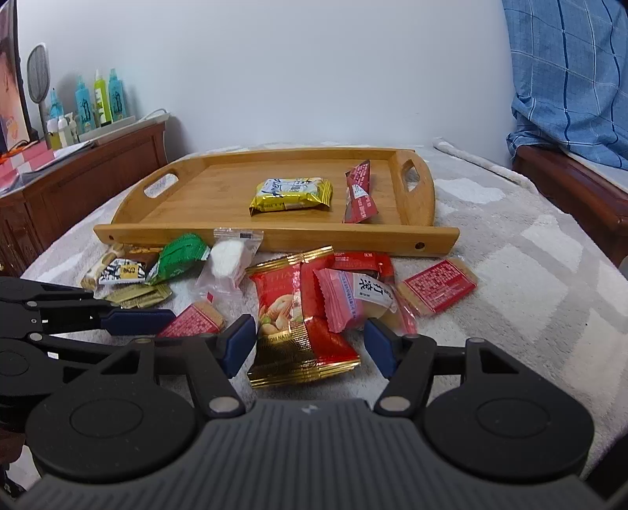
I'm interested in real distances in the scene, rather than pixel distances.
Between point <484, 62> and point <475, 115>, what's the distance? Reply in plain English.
It comes to 14.9 centimeters.

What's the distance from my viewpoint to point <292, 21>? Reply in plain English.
Roughly 56.0 centimeters.

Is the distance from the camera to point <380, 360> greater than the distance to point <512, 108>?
no

